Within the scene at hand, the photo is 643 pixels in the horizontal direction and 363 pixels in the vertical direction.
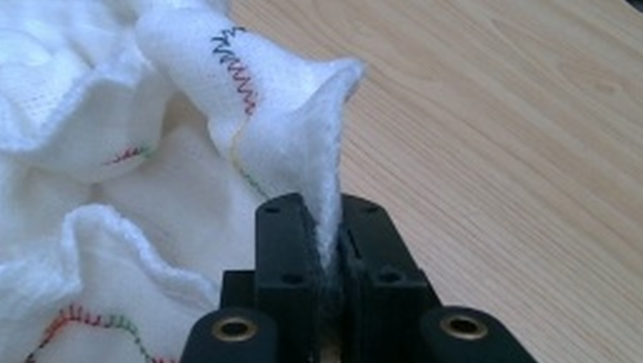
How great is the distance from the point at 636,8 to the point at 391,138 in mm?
195

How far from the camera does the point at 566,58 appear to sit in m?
0.278

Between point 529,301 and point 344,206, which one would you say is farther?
point 529,301

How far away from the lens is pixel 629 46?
0.292 metres

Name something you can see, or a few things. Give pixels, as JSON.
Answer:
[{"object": "cloth", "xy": [68, 186]}]

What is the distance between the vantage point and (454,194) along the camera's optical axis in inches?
8.54

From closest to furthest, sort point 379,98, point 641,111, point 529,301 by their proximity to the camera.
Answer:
point 529,301 < point 379,98 < point 641,111

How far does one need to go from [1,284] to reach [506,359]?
10.5 centimetres

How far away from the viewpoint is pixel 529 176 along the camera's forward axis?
0.229m

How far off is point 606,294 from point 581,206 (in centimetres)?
3.7

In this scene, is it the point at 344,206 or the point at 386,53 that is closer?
the point at 344,206

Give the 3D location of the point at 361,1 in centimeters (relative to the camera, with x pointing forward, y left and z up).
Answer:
(27.8, -1.9, 9.0)

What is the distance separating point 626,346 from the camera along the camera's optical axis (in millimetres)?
192

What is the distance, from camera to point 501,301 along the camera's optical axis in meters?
0.193

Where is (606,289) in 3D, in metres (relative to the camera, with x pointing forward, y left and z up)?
(0.203, -0.102, -0.039)

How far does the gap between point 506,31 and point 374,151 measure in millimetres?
112

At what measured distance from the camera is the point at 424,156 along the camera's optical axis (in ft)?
0.739

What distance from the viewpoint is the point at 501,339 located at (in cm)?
6.9
